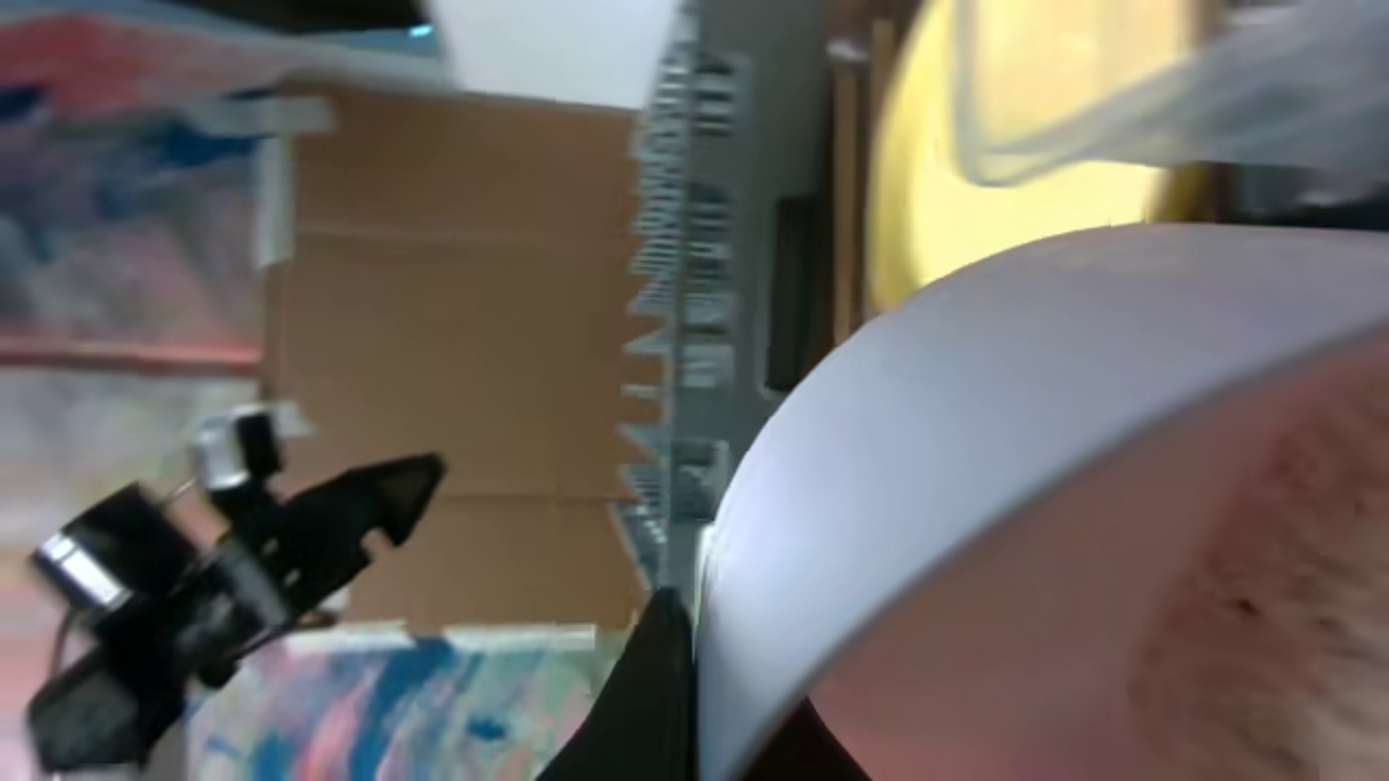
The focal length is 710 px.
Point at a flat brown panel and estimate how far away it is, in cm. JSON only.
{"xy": [459, 304], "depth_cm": 103.5}
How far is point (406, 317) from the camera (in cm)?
102.1
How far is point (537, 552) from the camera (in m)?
1.066
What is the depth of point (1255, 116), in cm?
14.0
